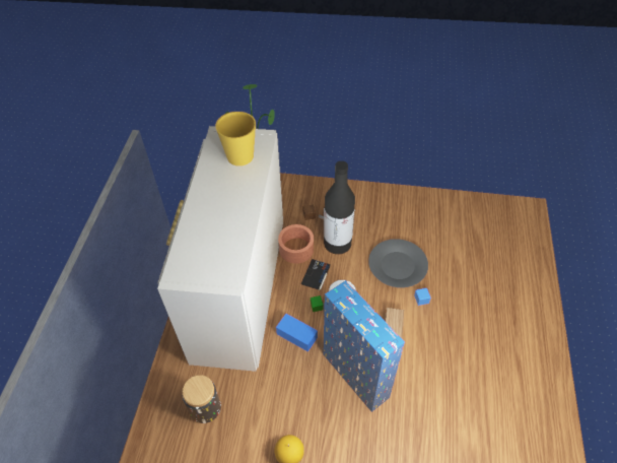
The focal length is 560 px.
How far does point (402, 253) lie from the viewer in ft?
4.976

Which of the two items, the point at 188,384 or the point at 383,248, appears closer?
the point at 188,384

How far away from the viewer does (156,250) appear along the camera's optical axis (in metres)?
1.923

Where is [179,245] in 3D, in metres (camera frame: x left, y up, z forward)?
(0.259, -0.027, 1.130)

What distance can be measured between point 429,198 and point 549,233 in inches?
13.29

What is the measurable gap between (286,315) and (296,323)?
1.31 inches

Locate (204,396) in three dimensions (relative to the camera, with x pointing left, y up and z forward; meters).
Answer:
(0.215, -0.341, 1.171)

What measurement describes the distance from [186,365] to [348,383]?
1.255ft

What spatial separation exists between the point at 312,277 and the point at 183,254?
17.65 inches

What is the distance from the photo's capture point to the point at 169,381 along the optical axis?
51.41 inches

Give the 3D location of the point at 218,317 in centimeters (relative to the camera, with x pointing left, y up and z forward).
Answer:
(18.0, -17.1, 113.0)

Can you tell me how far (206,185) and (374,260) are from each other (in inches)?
20.05

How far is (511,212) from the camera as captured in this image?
1.604 m

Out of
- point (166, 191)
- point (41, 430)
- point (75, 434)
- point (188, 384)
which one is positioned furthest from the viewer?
point (166, 191)

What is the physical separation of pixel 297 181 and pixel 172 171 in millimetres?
1227

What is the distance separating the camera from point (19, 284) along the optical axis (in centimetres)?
233.9

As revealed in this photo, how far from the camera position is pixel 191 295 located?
3.526 feet

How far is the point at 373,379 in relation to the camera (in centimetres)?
113.7

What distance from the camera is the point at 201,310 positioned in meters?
1.115

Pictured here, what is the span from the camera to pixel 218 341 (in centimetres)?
121.7

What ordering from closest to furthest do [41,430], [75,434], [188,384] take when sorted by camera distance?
1. [188,384]
2. [41,430]
3. [75,434]

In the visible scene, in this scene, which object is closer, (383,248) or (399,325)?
(399,325)
